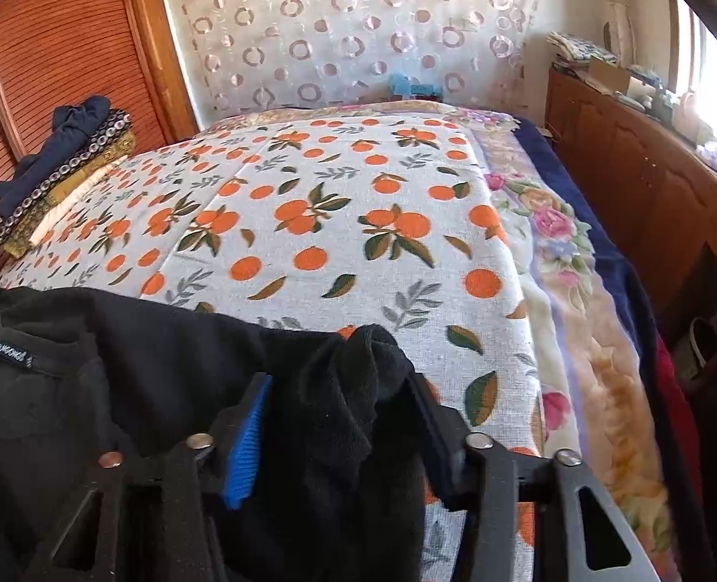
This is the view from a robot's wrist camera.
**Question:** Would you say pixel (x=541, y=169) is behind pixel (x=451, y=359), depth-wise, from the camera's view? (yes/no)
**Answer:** yes

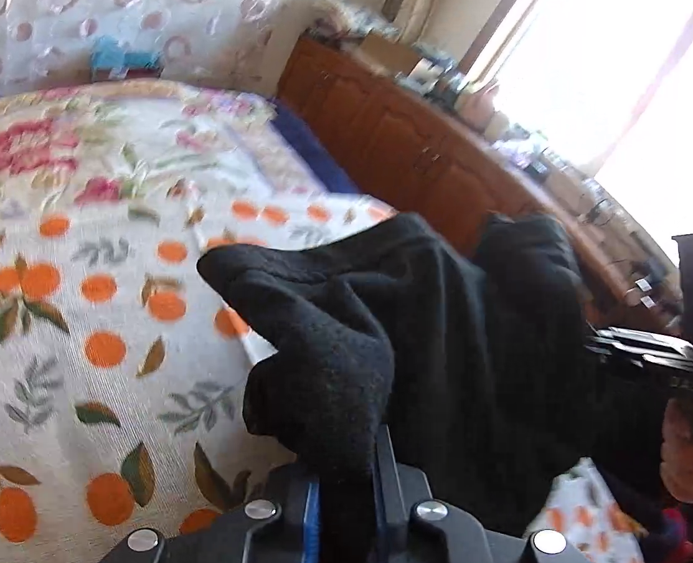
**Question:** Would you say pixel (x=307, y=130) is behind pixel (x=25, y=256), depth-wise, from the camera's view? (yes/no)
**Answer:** yes

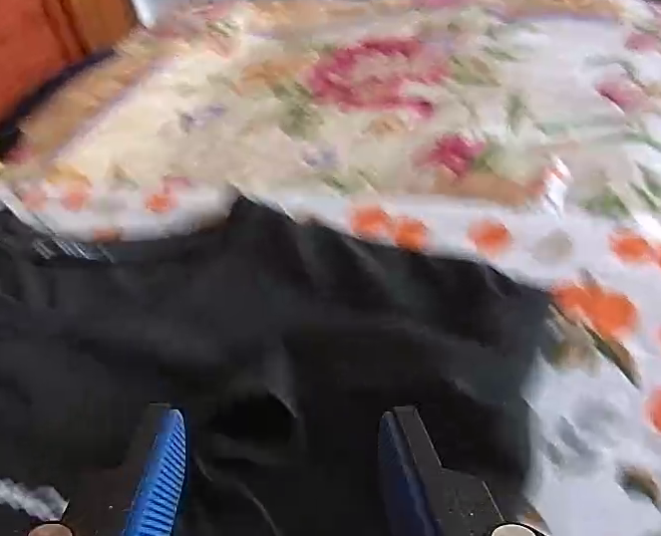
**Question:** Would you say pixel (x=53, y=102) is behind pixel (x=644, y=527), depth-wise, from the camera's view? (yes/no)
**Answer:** yes

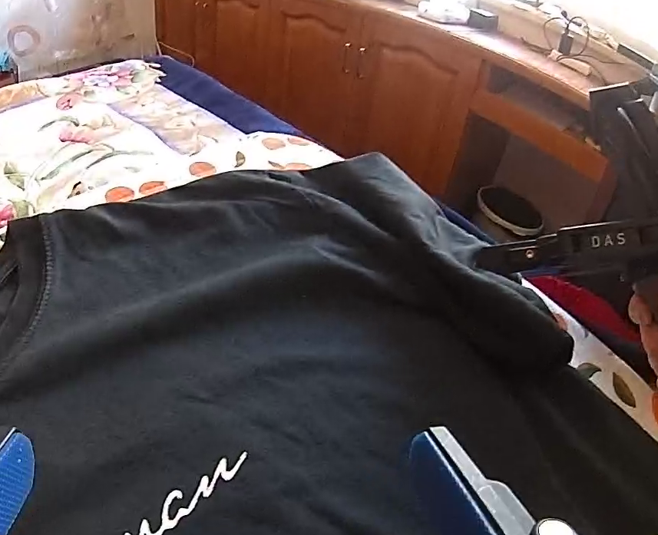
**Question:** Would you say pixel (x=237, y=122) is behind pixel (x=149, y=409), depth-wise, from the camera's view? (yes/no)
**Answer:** yes

